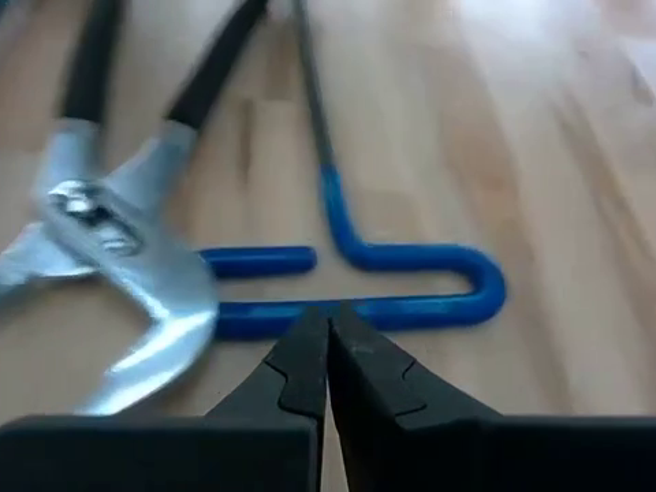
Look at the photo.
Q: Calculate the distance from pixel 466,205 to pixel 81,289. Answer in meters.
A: It's about 0.137 meters.
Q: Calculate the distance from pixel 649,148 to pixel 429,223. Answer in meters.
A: It's about 0.127 meters.
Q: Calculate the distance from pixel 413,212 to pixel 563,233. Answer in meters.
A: It's about 0.060 meters.
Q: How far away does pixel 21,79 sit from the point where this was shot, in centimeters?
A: Roughly 15.9 centimeters from the viewpoint.
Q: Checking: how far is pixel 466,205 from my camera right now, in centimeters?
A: That's 17.3 centimeters.
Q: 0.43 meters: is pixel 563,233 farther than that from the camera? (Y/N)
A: N.
